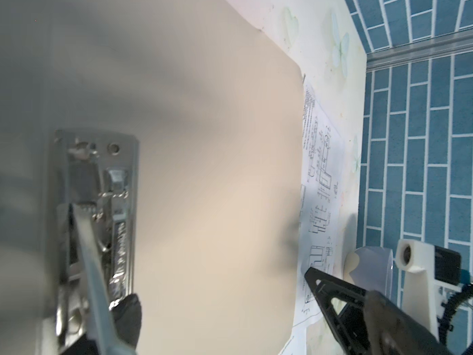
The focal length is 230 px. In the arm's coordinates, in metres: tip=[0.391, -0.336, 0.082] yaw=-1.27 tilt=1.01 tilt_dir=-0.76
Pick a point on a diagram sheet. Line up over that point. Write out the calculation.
Diagram sheet: pixel (322, 163)
Going straight down, the gripper lands at: (158, 261)
Error right in the image ≈ 0.268 m
Error up in the image ≈ 0.048 m
Image right, in the arm's axes = (cos(yaw), sin(yaw)) = (cos(-1.27), sin(-1.27)) = (0.296, -0.955)
Image up, in the arm's axes = (-sin(yaw), cos(yaw)) = (0.955, 0.296)
Move = error right * image right + error up * image up = 0.268 * (0.296, -0.955) + 0.048 * (0.955, 0.296) = (0.125, -0.242) m
New position = tip + move = (0.391, -0.336) + (0.125, -0.242) = (0.516, -0.578) m
Distance to move = sqrt(0.125^2 + (-0.242)^2) = 0.272 m
Lined up before the move (within 0.02 m)? 0.272 >= 0.02, so no
